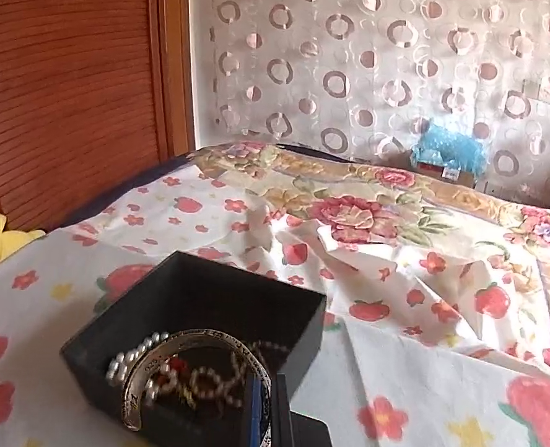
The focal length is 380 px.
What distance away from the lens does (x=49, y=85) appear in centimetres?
84.0

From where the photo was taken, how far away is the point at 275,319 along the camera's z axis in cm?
26.6

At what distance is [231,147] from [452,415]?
1.337 metres

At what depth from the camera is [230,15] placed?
1962mm

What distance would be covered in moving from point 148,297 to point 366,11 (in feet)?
6.269

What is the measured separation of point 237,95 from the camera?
7.161ft

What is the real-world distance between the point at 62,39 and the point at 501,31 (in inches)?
71.07

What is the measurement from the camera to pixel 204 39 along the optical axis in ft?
6.831

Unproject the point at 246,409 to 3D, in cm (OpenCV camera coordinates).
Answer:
(-0.7, 4.9, 9.2)

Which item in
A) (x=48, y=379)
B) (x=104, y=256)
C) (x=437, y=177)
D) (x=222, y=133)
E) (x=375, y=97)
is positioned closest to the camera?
(x=48, y=379)

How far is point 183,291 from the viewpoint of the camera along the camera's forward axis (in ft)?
0.973

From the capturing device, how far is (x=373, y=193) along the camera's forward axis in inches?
47.51

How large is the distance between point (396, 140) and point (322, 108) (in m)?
0.429

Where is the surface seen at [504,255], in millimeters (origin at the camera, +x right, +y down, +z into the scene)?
(632, 62, 915)

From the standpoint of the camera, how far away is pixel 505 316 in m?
0.562

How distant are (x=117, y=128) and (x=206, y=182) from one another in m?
0.344

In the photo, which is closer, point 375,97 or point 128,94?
point 128,94

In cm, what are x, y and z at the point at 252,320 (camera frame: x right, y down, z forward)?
(-1.7, 7.1, 27.5)

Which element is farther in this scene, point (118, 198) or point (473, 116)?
point (473, 116)

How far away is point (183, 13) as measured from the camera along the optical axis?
1973 millimetres

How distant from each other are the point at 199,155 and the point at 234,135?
3.312 ft

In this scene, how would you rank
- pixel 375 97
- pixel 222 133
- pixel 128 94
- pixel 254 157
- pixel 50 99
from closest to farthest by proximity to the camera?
pixel 50 99 → pixel 128 94 → pixel 254 157 → pixel 375 97 → pixel 222 133

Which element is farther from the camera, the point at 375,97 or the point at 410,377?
the point at 375,97
